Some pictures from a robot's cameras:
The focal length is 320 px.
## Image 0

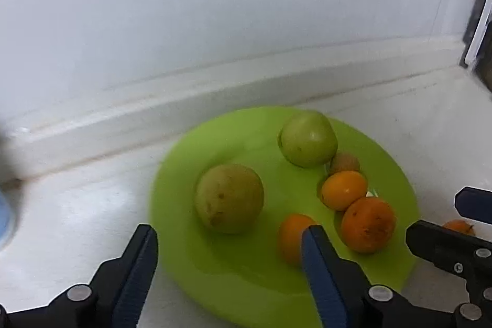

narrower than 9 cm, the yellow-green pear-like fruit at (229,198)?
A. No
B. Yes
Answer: B
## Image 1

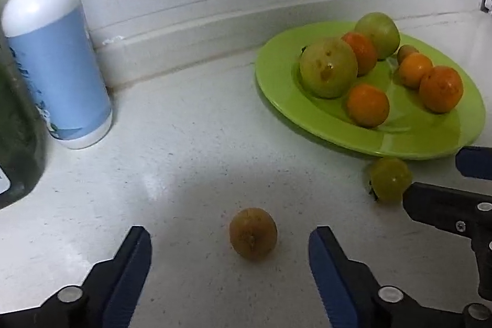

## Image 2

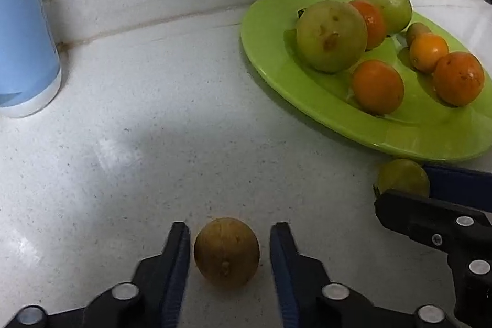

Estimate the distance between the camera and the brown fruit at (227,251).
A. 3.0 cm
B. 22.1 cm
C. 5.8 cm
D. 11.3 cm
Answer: D
